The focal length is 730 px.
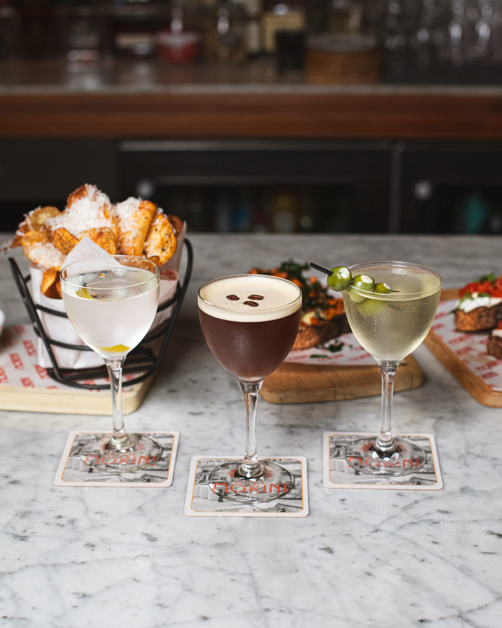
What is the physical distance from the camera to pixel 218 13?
3.25m

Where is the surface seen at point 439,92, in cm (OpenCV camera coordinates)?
(70, -83, 271)

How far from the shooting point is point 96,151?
2.82 meters

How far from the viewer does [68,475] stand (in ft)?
2.80

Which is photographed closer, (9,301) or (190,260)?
(190,260)

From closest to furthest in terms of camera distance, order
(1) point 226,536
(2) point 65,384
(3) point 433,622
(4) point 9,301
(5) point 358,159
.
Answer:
1. (3) point 433,622
2. (1) point 226,536
3. (2) point 65,384
4. (4) point 9,301
5. (5) point 358,159

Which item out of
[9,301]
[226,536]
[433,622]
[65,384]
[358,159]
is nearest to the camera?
[433,622]

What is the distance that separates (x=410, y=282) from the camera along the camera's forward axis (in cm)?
86

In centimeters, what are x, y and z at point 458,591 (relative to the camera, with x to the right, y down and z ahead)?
(19, 26, 67)

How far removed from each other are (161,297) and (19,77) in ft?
7.61

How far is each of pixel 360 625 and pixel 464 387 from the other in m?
0.50

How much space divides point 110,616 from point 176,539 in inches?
4.6

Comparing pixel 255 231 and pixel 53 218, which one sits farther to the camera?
pixel 255 231

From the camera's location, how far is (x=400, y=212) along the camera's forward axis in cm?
283

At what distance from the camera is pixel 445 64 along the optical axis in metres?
3.12

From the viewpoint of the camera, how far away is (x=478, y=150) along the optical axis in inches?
108

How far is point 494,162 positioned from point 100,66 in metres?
1.77

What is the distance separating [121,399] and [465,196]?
7.70ft

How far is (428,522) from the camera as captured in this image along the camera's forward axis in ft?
2.53

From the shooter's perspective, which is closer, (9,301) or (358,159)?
(9,301)

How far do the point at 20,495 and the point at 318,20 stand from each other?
3.17 m

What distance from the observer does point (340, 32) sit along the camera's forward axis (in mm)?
3428

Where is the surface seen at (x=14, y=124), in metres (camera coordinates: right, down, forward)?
(-0.91, -0.73, 2.80)
